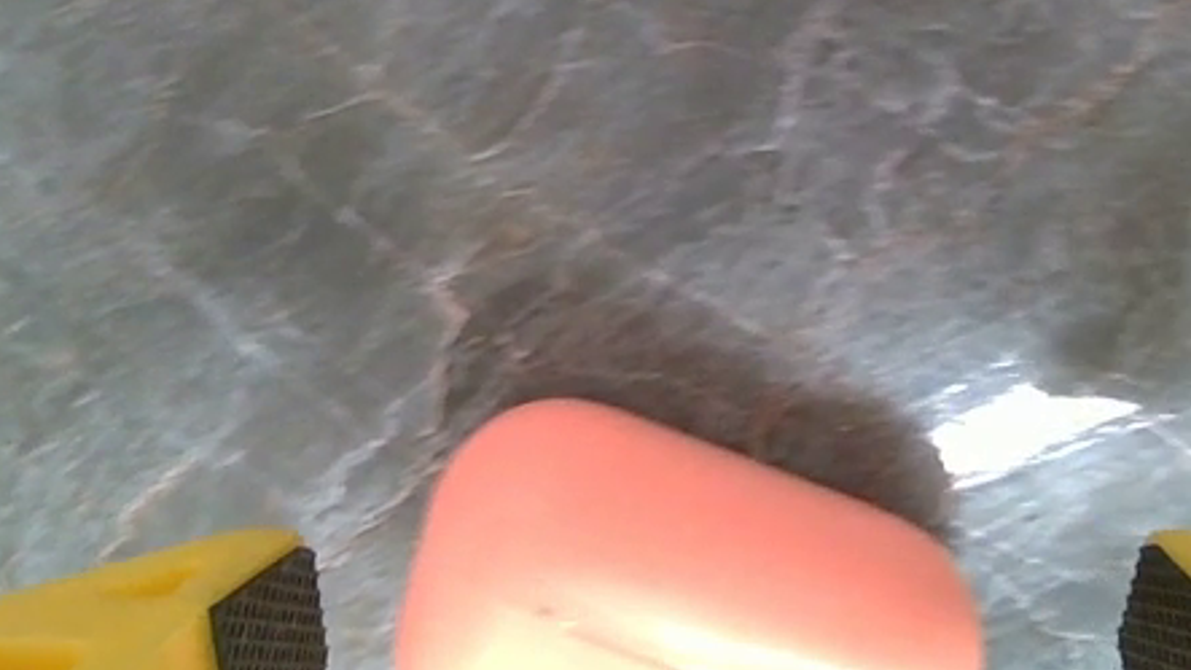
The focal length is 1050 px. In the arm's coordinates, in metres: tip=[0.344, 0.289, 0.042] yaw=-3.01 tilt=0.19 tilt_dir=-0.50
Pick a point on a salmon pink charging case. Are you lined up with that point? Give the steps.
Salmon pink charging case: at (662, 633)
Going straight down, the gripper lands at: (737, 505)
Offset right in the picture ≈ -0.006 m
Offset up in the picture ≈ -0.008 m
Picture right, in the arm's axes = (cos(yaw), sin(yaw)) = (cos(-3.01), sin(-3.01)) = (-0.991, -0.131)
Picture up, in the arm's axes = (-sin(yaw), cos(yaw)) = (0.131, -0.991)
Move = offset right × picture right + offset up × picture up = -0.006 × (-0.991, -0.131) + (-0.008) × (0.131, -0.991) = (0.005, 0.009) m
New position = tip + move = (0.344, 0.289) + (0.005, 0.009) = (0.349, 0.298) m
Length of the move = √(0.005² + 0.009²) = 0.010 m
Lined up (within 0.02 m)? 0.010 < 0.02, so yes
